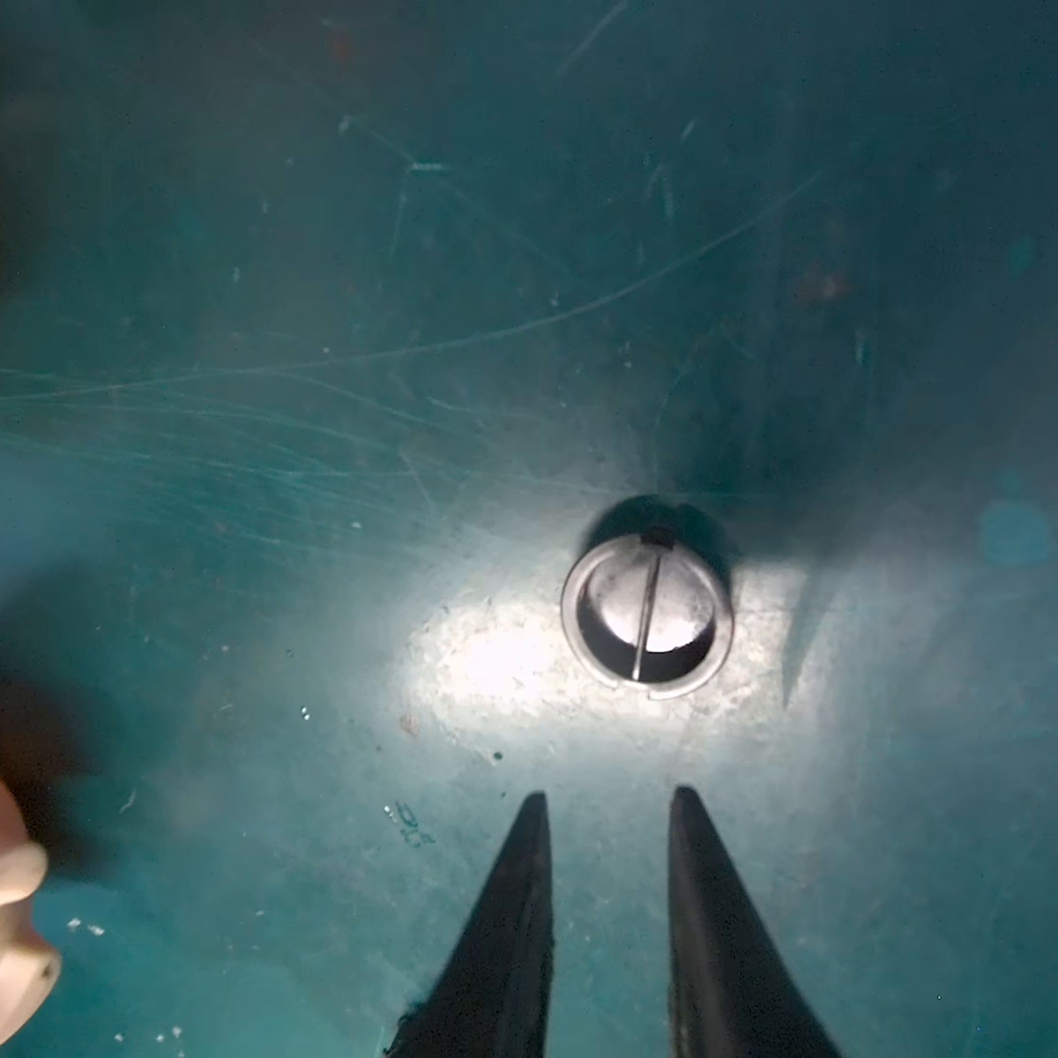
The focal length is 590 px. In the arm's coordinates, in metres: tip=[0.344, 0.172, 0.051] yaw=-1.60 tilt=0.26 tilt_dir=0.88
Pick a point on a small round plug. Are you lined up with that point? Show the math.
Small round plug: at (647, 600)
Spot straight below the gripper: (634, 690)
Error right in the image: about 0.002 m
Error up in the image: about 0.020 m
Image right, in the arm's axes = (cos(yaw), sin(yaw)) = (cos(-1.60), sin(-1.60)) = (-0.029, -1.000)
Image up, in the arm's axes = (-sin(yaw), cos(yaw)) = (1.000, -0.029)
Move = error right * image right + error up * image up = 0.002 * (-0.029, -1.000) + 0.020 * (1.000, -0.029) = (0.020, -0.003) m
Target = tip + move = (0.344, 0.172) + (0.020, -0.003) = (0.364, 0.169) m
Length of the move = sqrt(0.020^2 + (-0.003)^2) = 0.02022 m
Lined up (within 0.02 m)? 0.02022 >= 0.02, so no
